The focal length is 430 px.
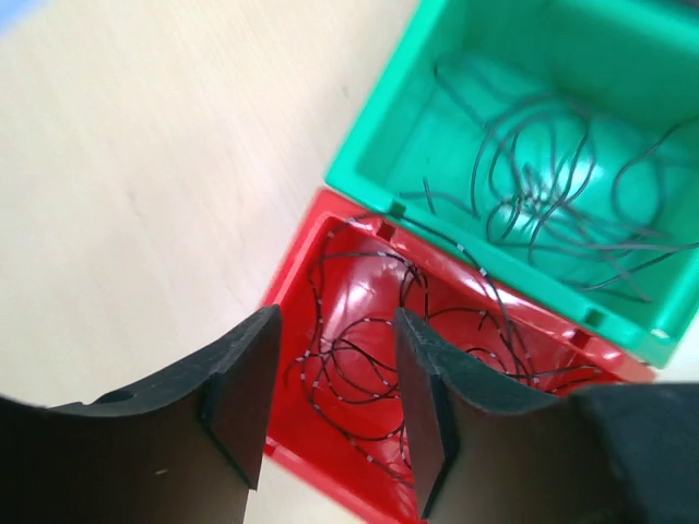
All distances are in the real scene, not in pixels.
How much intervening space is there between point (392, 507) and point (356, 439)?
6.0 cm

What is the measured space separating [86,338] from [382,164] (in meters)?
0.24

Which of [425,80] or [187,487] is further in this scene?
[425,80]

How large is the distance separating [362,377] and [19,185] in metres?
0.28

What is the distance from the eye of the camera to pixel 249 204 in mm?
274

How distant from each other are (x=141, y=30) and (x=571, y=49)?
0.872ft

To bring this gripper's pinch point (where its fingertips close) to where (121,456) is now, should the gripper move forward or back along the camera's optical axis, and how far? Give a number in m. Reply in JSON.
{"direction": "back", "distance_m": 0.098}

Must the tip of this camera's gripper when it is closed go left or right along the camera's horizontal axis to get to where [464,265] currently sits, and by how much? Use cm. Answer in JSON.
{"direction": "right", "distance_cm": 5.1}

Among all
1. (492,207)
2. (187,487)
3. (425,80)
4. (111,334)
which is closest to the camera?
(187,487)

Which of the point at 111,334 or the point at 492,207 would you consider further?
the point at 111,334

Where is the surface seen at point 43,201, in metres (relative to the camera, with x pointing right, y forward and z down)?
(-0.222, 0.303, -0.048)

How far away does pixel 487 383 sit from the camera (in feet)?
0.26

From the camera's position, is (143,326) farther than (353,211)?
Yes

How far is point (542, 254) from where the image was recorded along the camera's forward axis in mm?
237

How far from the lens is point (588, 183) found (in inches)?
9.15

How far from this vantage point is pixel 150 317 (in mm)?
290

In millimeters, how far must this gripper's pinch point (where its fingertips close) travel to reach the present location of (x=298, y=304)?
64

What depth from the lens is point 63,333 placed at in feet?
0.99

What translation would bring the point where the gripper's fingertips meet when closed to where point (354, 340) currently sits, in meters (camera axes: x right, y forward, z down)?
(0.007, 0.108, 0.027)

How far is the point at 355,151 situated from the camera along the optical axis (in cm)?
18.4

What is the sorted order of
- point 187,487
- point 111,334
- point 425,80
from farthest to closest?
point 111,334 → point 425,80 → point 187,487

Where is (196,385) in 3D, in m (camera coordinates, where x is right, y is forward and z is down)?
(-0.029, 0.079, 0.022)

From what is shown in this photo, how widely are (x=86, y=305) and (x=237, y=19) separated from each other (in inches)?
8.65

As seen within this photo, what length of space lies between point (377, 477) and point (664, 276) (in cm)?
17.6

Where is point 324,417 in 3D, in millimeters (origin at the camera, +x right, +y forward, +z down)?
(-17, 259, 91)

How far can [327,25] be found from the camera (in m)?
0.26

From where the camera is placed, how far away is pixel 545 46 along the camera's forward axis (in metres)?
0.20
